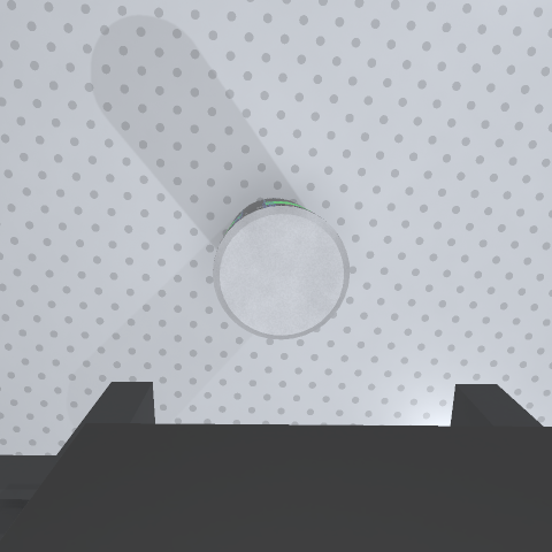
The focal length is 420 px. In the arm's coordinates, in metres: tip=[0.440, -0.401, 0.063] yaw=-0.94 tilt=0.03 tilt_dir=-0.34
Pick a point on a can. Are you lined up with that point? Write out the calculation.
Can: at (281, 270)
Going straight down, the gripper lands at: (279, 294)
Offset right in the image ~ 0.001 m
Offset up in the image ~ 0.013 m
Image right, in the arm's axes = (cos(yaw), sin(yaw)) = (cos(-0.94), sin(-0.94)) = (0.590, -0.808)
Image up, in the arm's axes = (-sin(yaw), cos(yaw)) = (0.808, 0.590)
Move = offset right * image right + offset up * image up = 0.001 * (0.590, -0.808) + 0.013 * (0.808, 0.590) = (0.011, 0.007) m
New position = tip + move = (0.440, -0.401) + (0.011, 0.007) = (0.451, -0.394) m
Distance to move = sqrt(0.011**2 + 0.007**2) = 0.013 m
Lined up (within 0.02 m)? 0.013 < 0.02, so yes
